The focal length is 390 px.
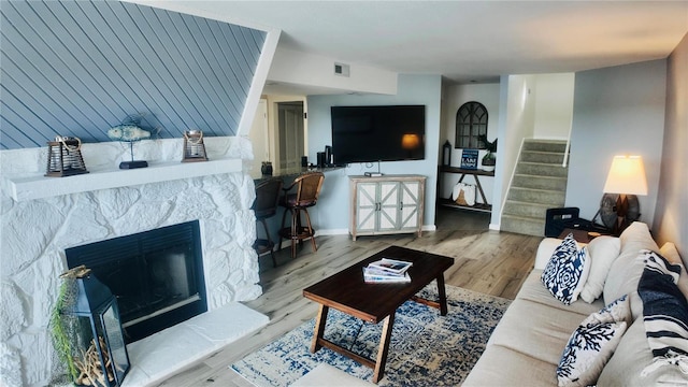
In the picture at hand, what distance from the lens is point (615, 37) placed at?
3.01 meters

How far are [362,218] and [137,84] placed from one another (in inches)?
131

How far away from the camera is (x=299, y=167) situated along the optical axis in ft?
17.6

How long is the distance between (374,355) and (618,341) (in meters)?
1.49

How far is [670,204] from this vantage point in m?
3.07

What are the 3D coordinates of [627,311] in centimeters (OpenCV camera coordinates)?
(131, 54, 180)

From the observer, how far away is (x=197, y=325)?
3037 millimetres

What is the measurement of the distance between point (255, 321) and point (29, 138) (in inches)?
75.4

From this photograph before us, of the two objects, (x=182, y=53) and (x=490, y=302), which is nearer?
(x=182, y=53)

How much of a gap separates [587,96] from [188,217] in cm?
480

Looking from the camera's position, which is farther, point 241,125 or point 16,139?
point 241,125

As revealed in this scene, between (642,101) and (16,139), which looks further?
(642,101)

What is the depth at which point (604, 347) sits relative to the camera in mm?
1646

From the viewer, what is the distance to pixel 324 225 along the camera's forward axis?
5.44 m

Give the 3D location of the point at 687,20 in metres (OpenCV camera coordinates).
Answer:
(2.25, -1.13, 2.55)

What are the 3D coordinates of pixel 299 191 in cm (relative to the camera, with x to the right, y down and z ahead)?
(-51, -2, 445)

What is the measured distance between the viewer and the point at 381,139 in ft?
17.3

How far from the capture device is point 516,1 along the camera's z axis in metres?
2.22

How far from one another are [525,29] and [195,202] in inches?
111

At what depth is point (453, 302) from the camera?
340 cm

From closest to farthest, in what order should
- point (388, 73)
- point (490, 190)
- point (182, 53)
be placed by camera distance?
point (182, 53)
point (388, 73)
point (490, 190)

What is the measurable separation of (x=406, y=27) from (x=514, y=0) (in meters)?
0.79

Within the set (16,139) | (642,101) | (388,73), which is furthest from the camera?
(388,73)
